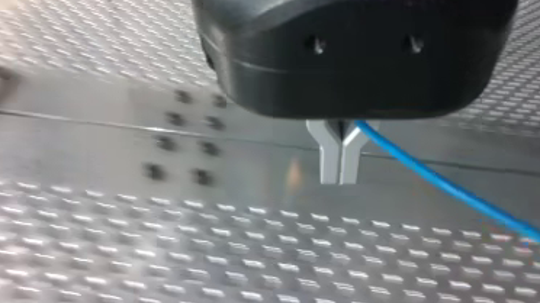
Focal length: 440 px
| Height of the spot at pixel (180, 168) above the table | 0 millimetres |
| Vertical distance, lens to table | 216 millimetres |
